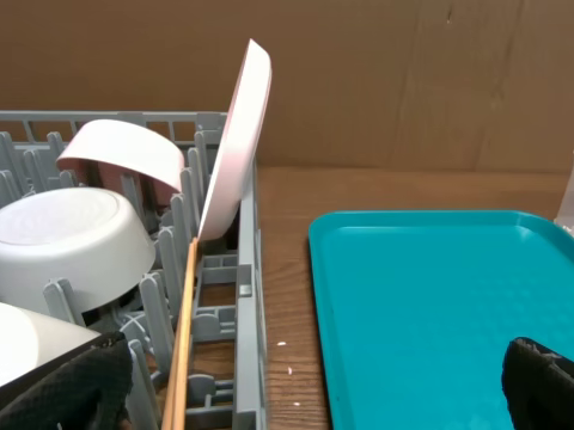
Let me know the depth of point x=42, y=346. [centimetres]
16.4
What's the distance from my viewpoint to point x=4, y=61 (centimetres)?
56.1
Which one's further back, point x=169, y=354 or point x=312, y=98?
point x=312, y=98
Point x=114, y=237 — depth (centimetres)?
27.9
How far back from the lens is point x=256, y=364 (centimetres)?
17.3
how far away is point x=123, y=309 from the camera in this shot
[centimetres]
30.1
